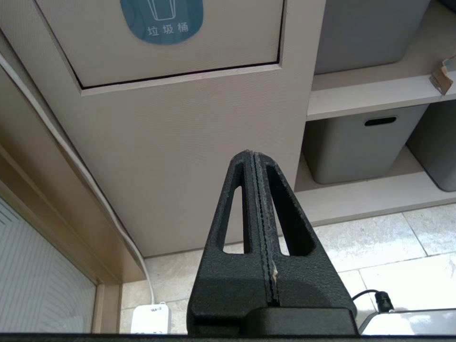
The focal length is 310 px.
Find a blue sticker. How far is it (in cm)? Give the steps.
Location: (163, 20)
Opposite edges: (127, 22), (202, 22)
Apparent size = 202 - 127 = 75 px
Actual size ≈ 9.5 cm
Distance from the camera = focal length × actual size / apparent size = 310 × 9.5 / 75 = 39.3 cm
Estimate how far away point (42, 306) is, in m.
0.518
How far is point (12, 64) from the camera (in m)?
0.387
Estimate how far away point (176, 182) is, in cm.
64.1
